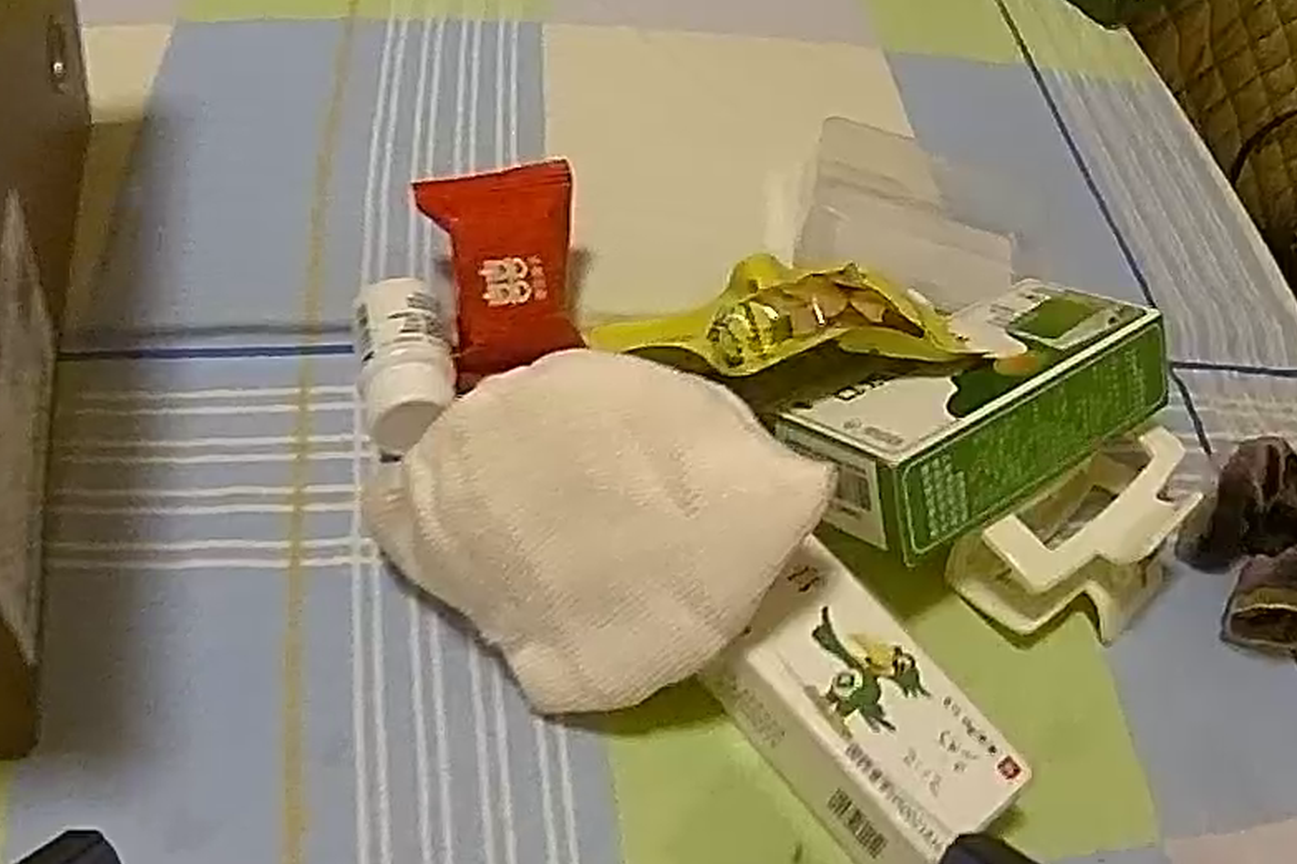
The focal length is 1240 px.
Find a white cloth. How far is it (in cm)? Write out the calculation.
Position in the image: (602, 513)
Opposite edges: (481, 385), (731, 640)
Span in the image = √((731 - 481)² + (640 - 385)²) = 357 px
Actual span ≈ 7.9 cm
Depth = focal length · actual span / span in the image = 1240 · 7.9 / 357 = 27.4 cm
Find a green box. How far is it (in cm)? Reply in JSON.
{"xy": [934, 453], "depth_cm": 29.3}
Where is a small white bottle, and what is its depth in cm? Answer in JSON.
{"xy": [408, 377], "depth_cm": 32.7}
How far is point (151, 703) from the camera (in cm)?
29.0
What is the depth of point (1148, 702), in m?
0.318
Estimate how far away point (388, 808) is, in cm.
28.2
